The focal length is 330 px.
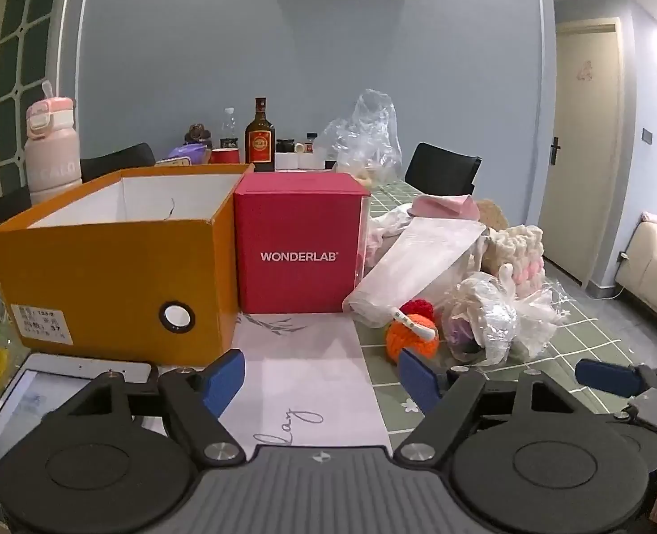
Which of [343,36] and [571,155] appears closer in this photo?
[343,36]

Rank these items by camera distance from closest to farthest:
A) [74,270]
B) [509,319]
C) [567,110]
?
1. [74,270]
2. [509,319]
3. [567,110]

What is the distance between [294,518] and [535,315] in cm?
28.3

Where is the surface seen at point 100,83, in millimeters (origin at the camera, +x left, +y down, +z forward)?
(885, -730, 941)

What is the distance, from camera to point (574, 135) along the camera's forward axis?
210.1cm

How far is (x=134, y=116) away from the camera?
1031mm

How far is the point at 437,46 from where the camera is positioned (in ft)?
3.592

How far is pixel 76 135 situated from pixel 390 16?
1214mm

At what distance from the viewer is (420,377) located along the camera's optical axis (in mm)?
118

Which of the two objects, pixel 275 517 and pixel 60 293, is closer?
pixel 275 517

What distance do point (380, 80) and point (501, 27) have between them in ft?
2.265

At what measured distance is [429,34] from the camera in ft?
3.505

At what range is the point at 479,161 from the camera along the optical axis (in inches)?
29.62

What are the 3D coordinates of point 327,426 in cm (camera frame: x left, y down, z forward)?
(0.0, 10.6, 20.5)

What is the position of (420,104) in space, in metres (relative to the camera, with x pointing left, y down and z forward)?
(-0.370, -0.650, 1.198)

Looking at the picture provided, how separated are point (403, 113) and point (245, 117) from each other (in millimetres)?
611

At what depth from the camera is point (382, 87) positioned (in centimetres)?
114.9

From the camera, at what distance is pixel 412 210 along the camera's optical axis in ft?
1.356

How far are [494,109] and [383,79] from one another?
1.765 feet

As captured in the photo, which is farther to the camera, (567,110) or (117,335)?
(567,110)

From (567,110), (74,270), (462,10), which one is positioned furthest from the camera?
(567,110)

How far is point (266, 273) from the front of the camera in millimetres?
306

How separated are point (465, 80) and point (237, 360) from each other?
4.811 ft
